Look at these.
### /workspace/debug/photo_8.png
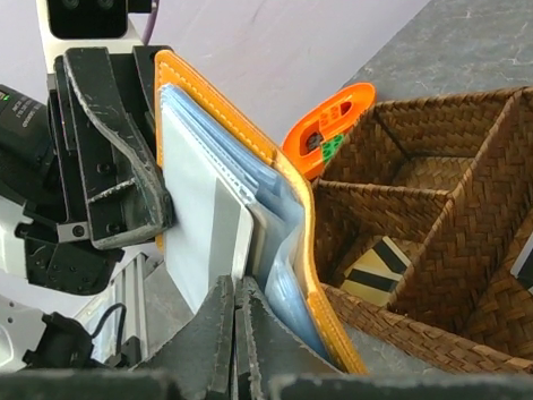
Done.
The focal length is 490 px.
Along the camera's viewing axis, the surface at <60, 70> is 24.3 centimeters out.
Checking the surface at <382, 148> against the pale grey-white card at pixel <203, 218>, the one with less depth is the pale grey-white card at pixel <203, 218>.
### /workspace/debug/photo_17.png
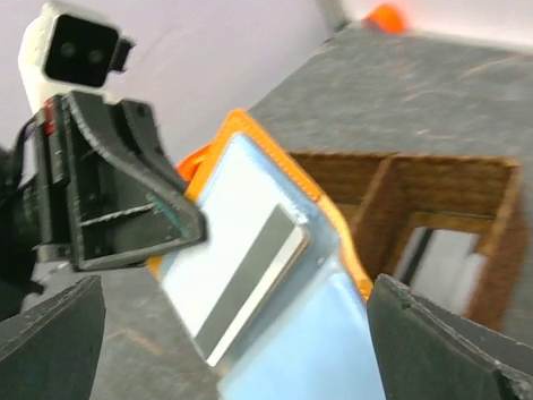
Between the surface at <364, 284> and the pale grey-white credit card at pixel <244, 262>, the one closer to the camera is the surface at <364, 284>.
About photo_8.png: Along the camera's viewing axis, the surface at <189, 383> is 7.0 centimeters out.
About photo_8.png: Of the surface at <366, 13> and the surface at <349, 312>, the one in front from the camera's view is the surface at <349, 312>.
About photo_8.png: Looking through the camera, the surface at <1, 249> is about 35.7 centimeters away.
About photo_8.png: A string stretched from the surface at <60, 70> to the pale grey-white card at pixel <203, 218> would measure 14.3 centimeters.
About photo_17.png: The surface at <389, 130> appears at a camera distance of 59.5 centimeters.
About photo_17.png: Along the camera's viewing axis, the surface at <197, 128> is 84.4 centimeters out.
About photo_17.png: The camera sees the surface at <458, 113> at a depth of 56.4 centimeters.
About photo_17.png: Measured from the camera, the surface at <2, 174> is 30.5 centimeters away.
